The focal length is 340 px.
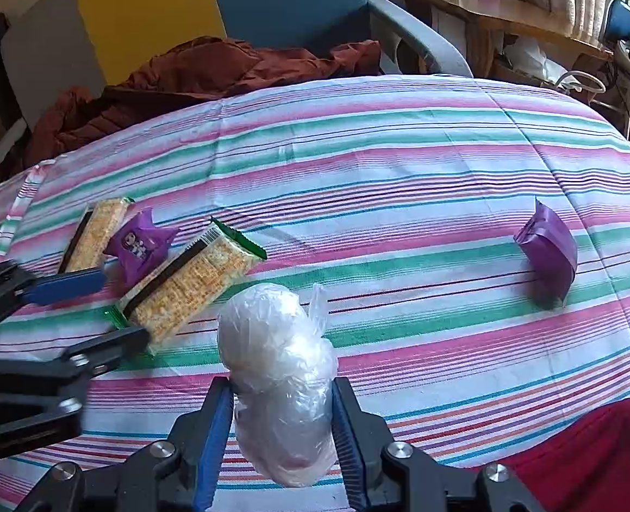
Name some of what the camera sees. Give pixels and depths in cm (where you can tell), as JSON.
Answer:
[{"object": "brown garment", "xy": [206, 75], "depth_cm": 44.9}, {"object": "purple snack packet", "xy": [140, 243], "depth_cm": 22.5}, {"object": "red cloth", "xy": [612, 487]}, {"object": "green-edged cracker pack", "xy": [187, 285], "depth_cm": 20.7}]

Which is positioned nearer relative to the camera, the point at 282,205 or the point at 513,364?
the point at 513,364

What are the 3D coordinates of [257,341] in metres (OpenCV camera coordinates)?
(-0.018, 0.026, 0.100)

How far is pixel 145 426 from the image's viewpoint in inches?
6.62

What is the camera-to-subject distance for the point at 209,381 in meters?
0.185

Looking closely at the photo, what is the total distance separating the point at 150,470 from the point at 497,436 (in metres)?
0.175

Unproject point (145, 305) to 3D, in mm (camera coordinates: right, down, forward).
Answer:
(-112, 31, 201)

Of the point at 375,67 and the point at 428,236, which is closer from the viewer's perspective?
the point at 428,236

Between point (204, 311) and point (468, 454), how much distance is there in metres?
0.188

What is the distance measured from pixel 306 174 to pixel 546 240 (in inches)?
7.75

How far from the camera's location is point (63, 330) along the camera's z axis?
0.711ft

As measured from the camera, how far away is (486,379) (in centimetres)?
16.8

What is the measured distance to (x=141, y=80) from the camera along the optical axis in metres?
0.454

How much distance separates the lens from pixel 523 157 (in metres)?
0.276

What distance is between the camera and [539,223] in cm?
19.6

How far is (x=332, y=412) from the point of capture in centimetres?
10.4

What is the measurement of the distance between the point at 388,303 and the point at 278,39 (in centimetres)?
81.1

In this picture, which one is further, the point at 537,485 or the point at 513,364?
the point at 513,364
